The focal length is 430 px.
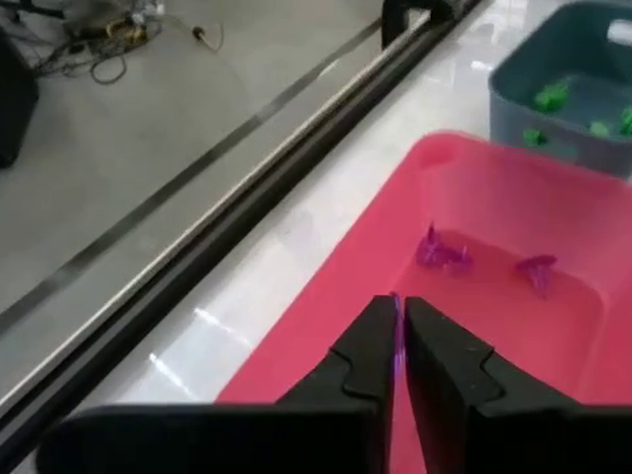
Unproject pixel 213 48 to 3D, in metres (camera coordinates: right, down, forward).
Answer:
(-0.524, -0.983, 2.286)

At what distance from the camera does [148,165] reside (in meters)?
1.751

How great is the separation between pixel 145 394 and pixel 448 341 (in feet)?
0.658

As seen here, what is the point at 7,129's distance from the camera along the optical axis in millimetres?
1912

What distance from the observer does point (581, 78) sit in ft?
1.053

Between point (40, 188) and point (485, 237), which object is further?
point (40, 188)

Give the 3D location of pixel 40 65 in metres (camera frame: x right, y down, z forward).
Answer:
(-1.459, -0.915, 2.426)

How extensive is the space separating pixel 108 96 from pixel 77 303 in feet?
3.912

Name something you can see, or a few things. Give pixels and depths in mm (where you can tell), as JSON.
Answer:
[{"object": "thin purple trinket", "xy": [398, 354]}, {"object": "pink bin", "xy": [620, 224], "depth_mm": 187}]

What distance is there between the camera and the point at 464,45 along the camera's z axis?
15.31 inches

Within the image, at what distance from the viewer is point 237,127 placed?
1.819 metres

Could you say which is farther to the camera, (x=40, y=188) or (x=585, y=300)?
(x=40, y=188)

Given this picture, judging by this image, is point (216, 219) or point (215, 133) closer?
point (216, 219)

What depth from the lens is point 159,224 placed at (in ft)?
5.017

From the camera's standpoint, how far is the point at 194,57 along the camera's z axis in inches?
88.85

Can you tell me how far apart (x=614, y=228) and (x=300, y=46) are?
7.215ft

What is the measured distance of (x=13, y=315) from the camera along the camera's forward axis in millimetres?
1385

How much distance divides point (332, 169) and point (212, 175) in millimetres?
1402
